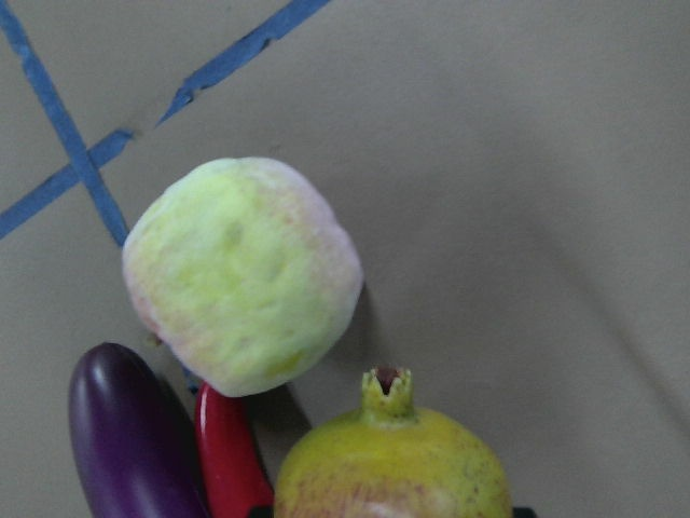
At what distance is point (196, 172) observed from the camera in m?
0.152

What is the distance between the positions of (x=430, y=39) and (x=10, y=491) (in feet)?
0.908

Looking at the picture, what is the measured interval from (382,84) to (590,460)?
0.160 m

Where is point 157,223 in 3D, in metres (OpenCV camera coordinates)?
(-0.055, -0.010, 0.145)

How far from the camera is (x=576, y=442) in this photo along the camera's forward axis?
18.3 centimetres

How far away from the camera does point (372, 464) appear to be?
121mm

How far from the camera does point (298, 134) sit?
0.202 meters

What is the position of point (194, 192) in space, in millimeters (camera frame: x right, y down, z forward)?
(-44, -19, 144)

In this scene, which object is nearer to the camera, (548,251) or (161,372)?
(548,251)

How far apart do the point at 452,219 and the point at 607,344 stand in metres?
0.071

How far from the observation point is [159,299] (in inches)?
5.63

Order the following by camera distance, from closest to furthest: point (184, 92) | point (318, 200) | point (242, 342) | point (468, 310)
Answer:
1. point (242, 342)
2. point (318, 200)
3. point (468, 310)
4. point (184, 92)

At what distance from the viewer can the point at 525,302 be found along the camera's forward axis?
7.29 inches

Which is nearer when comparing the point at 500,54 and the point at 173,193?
the point at 173,193

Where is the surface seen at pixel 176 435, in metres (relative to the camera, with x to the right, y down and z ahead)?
(-0.066, 0.069, 0.192)

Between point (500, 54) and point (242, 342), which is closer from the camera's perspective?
point (242, 342)

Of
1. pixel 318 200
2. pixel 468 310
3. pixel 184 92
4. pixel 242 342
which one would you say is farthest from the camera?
pixel 184 92

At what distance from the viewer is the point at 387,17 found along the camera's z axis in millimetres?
193

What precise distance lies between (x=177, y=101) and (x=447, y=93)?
11.3 centimetres

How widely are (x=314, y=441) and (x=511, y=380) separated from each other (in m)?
0.087

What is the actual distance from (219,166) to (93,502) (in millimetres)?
128

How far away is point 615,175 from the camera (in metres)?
0.178

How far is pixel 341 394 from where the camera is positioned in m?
0.200
